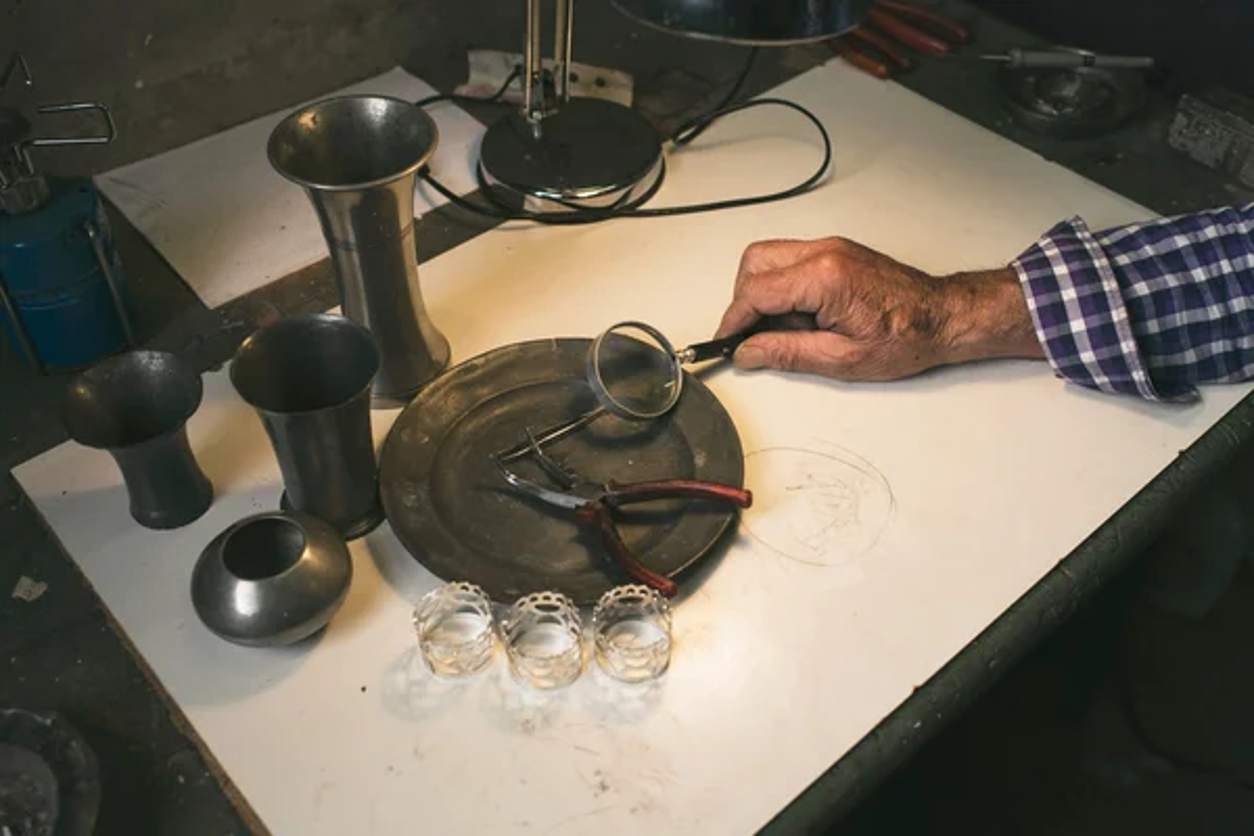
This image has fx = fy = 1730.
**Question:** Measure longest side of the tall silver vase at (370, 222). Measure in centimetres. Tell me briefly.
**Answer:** Taking its longest dimension, the tall silver vase at (370, 222) measures about 19 cm.

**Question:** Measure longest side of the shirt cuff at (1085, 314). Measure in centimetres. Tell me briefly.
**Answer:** Taking its longest dimension, the shirt cuff at (1085, 314) measures about 13 cm.

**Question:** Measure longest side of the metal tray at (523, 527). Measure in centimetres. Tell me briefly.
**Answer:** Taking its longest dimension, the metal tray at (523, 527) measures about 22 cm.

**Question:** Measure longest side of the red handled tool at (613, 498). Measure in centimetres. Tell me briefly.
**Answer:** Taking its longest dimension, the red handled tool at (613, 498) measures about 15 cm.

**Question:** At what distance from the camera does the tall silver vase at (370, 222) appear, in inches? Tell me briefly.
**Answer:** From the lens, the tall silver vase at (370, 222) is about 40 in away.

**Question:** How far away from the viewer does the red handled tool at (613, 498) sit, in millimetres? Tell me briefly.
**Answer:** The range from the camera to the red handled tool at (613, 498) is 1018 mm.

